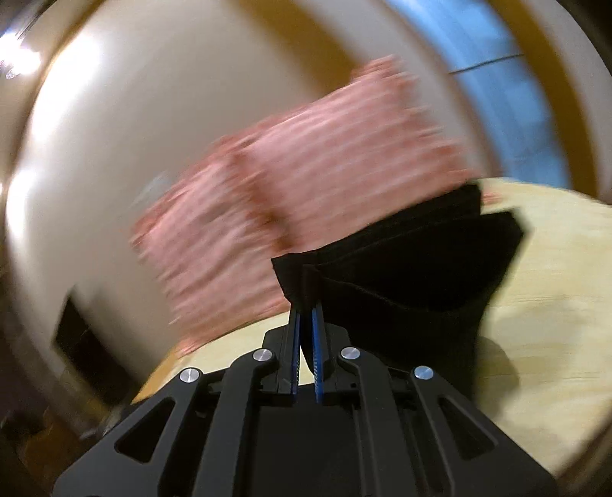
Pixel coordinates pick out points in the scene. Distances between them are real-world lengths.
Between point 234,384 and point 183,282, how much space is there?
2.069 ft

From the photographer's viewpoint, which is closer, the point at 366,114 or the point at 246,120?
the point at 366,114

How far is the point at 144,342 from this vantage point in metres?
0.891

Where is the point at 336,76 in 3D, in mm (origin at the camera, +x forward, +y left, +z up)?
(495, -78, 453)

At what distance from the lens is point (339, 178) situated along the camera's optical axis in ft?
1.416

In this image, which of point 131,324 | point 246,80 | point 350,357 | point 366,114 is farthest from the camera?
point 131,324

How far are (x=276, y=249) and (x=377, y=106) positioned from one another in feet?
1.330

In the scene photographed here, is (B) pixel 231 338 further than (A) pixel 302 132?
Yes

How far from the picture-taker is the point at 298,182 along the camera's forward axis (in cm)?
46.2

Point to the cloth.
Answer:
(413, 267)

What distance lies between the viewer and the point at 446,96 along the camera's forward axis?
47.3 centimetres

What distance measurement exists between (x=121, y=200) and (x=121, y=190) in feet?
0.127

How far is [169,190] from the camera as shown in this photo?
63.0cm

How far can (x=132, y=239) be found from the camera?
70.7cm

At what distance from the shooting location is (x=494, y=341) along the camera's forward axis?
161 millimetres

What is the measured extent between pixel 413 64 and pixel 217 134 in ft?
1.922

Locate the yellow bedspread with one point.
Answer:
(542, 306)

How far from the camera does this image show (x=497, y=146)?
1.636 feet

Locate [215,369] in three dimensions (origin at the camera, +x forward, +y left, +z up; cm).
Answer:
(44.4, 20.0, -26.3)
